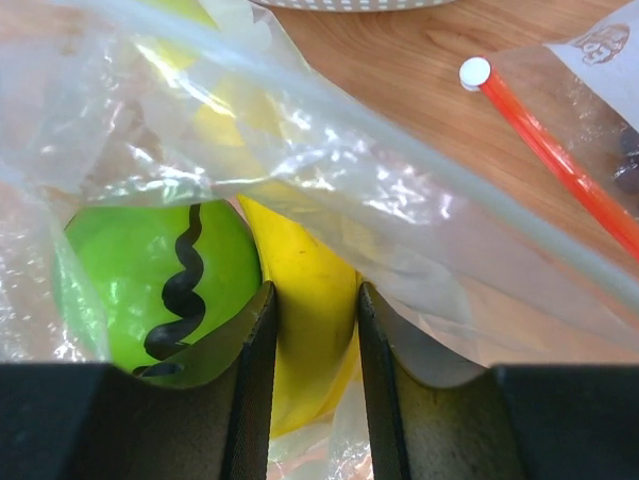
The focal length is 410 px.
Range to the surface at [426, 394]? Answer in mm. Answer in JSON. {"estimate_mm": 59}
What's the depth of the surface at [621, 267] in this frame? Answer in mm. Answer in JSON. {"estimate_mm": 253}
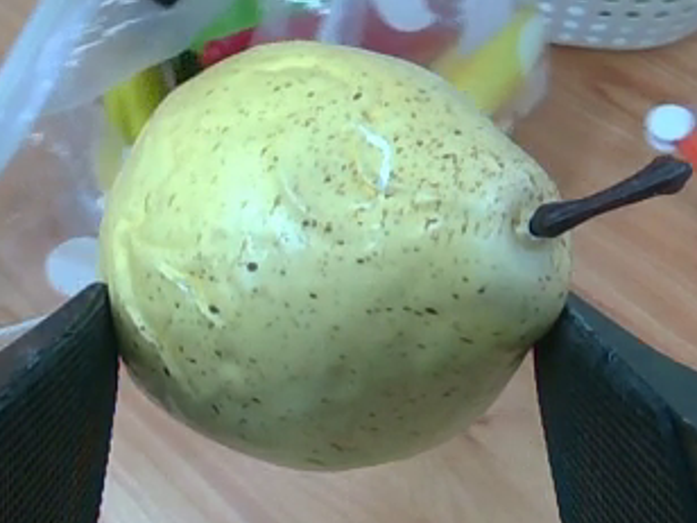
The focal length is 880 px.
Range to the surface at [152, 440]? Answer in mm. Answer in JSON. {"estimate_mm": 336}
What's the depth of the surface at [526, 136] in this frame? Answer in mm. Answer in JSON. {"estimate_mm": 372}
